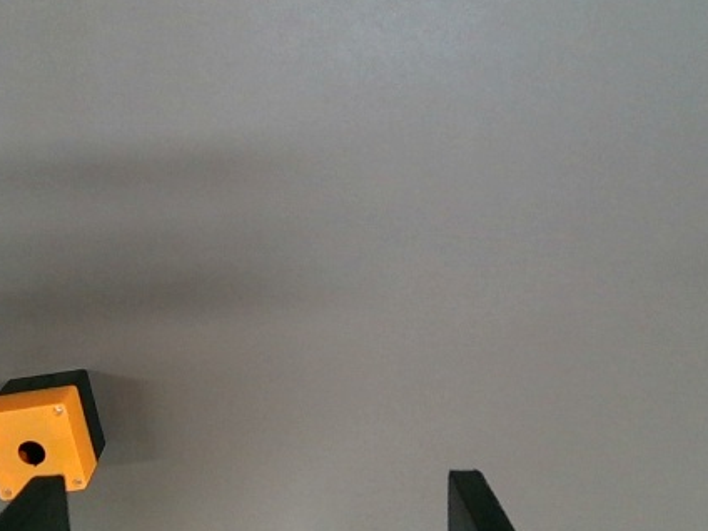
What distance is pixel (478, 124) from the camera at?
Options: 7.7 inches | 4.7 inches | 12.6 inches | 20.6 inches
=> 20.6 inches
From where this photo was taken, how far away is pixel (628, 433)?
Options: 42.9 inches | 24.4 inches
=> 24.4 inches
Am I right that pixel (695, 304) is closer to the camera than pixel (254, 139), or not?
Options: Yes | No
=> No
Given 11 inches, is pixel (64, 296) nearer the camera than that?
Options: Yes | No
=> No
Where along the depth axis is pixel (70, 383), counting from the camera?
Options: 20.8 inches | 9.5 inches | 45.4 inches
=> 20.8 inches
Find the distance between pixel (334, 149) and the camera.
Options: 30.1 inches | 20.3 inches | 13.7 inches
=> 20.3 inches
